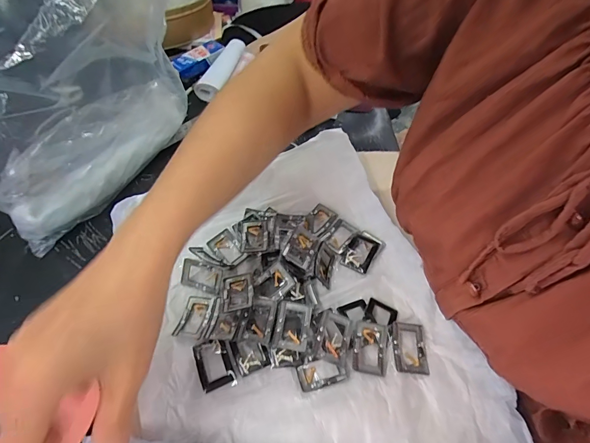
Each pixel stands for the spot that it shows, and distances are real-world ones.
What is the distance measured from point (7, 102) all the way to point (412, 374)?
0.416 metres

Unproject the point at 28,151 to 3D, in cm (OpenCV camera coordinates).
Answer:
(-27.4, -7.2, 34.6)

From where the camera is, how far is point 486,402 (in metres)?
0.286

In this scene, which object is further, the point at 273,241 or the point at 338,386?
the point at 273,241

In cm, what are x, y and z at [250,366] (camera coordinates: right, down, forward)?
(-3.8, 12.2, 29.2)

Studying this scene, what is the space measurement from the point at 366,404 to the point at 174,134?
16.45 inches

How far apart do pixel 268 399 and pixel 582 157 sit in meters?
0.258

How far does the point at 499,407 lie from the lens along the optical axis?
28.3cm

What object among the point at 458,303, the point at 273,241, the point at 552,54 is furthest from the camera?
the point at 273,241

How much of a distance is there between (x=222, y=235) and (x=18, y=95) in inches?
8.70

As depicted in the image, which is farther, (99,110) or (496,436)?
(99,110)

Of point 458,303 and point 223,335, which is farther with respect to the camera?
point 223,335

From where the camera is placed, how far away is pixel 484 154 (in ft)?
0.746

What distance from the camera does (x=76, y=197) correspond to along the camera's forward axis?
0.391 metres

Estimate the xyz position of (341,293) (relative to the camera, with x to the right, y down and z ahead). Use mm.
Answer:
(44, 70, 340)

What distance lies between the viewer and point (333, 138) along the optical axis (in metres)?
0.434

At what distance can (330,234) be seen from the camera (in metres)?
0.388

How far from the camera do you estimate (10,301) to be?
34.5 cm

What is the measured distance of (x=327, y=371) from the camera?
299 millimetres

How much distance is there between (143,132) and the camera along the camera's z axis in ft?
1.465

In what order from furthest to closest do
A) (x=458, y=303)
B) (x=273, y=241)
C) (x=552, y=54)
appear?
(x=273, y=241), (x=458, y=303), (x=552, y=54)

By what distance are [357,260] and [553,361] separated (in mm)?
179

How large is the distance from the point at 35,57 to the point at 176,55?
1.326 ft
